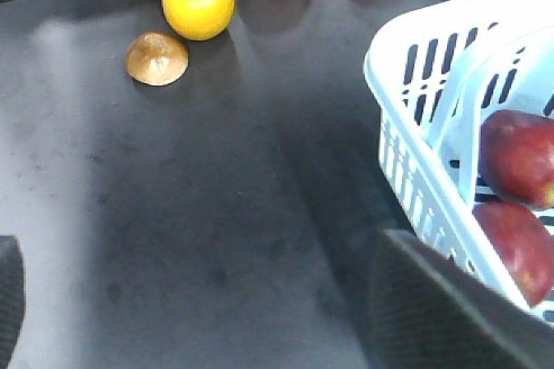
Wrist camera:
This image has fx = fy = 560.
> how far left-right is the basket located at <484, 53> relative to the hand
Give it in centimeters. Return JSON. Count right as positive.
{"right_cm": 16.4}
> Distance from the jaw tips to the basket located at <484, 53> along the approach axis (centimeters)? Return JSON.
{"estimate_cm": 20.8}
